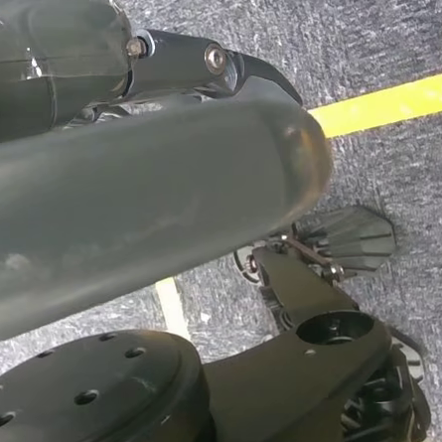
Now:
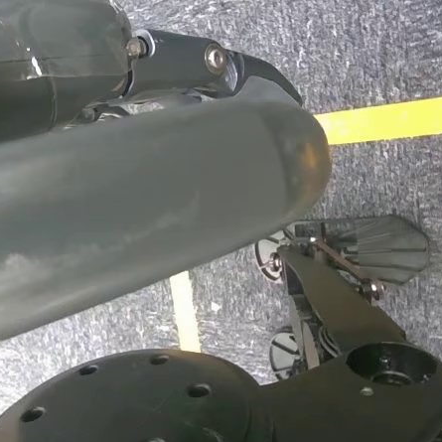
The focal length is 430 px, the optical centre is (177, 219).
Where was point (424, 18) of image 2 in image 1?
[357, 20]
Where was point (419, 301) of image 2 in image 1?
[394, 285]
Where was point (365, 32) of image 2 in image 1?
[306, 39]
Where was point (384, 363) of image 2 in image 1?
[334, 330]
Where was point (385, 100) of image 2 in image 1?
[334, 99]
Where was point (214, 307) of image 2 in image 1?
[203, 317]
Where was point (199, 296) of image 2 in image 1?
[188, 308]
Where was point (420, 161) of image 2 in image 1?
[374, 151]
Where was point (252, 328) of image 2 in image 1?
[242, 333]
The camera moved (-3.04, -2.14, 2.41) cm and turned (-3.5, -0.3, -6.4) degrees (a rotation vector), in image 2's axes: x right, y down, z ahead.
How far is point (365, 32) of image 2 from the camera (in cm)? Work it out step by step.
Same point in image 1: (306, 39)
Lens distortion: small
Corrected for the turn = (306, 39) rotated by (3.5, 0.3, 6.4) degrees = (333, 23)
Parallax in x = 333 - 365 = -32 px
Pixels from centre = 333 - 177 = 156 px
Depth = (focal length * move right - pixels from centre * move ahead) / parallax = (430 * (-3.04) - 156 * 2.41) / (-32) = (-1307.2 - 375.96) / (-32) = -1683.16 / (-32) = 52.6 cm
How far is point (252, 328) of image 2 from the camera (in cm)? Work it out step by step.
Same point in image 1: (242, 333)
Lens distortion: small
Corrected for the turn = (242, 333) rotated by (3.5, 0.3, 6.4) degrees = (232, 312)
Parallax in x = 232 - 252 = -20 px
Pixels from centre = 232 - 177 = 55 px
Depth = (focal length * move right - pixels from centre * move ahead) / parallax = (430 * (-3.04) - 55 * 2.41) / (-20) = (-1307.2 - 132.55) / (-20) = -1439.75 / (-20) = 72.0 cm
